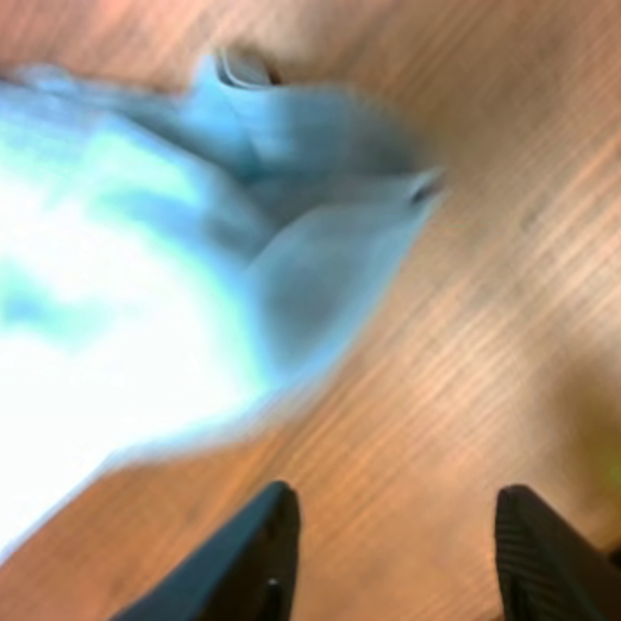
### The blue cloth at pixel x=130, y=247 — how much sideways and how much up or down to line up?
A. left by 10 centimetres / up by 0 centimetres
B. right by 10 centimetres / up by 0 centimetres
A. left by 10 centimetres / up by 0 centimetres

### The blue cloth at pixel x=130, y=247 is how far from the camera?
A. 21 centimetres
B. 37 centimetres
A. 21 centimetres

